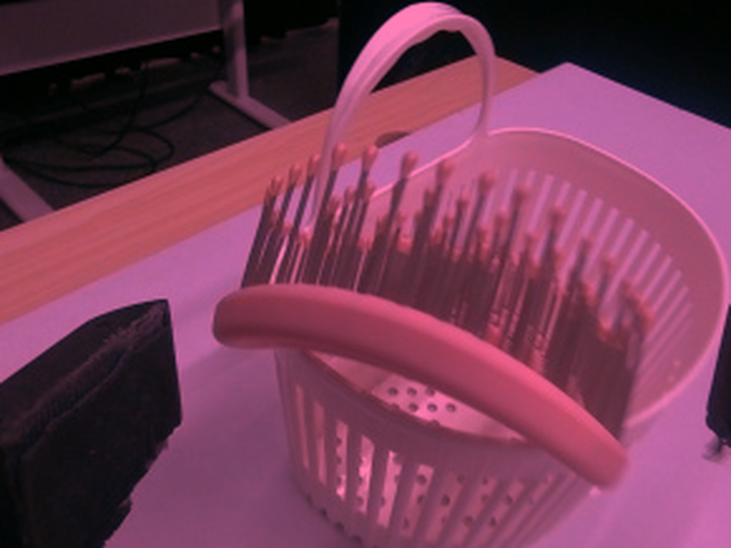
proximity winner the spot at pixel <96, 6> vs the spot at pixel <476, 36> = the spot at pixel <476, 36>
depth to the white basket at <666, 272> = 20cm
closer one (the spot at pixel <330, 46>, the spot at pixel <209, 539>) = the spot at pixel <209, 539>
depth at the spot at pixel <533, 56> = 106cm
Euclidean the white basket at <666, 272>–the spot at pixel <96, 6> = 162cm
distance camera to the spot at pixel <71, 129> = 165cm
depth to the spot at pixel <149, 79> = 193cm
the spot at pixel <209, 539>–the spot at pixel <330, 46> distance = 234cm
